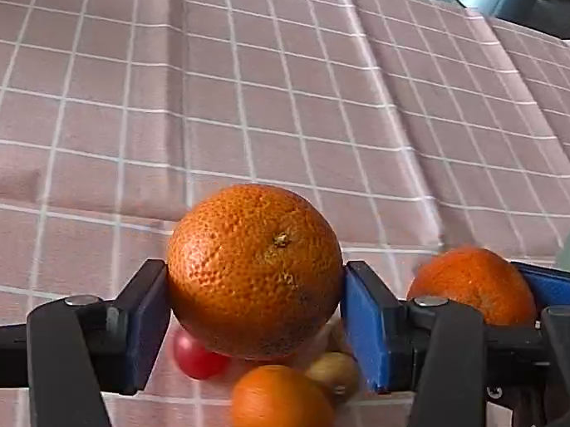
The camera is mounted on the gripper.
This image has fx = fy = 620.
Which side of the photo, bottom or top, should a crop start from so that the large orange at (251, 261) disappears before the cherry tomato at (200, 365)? Top
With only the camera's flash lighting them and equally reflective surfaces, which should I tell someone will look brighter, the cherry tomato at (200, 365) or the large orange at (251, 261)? The large orange
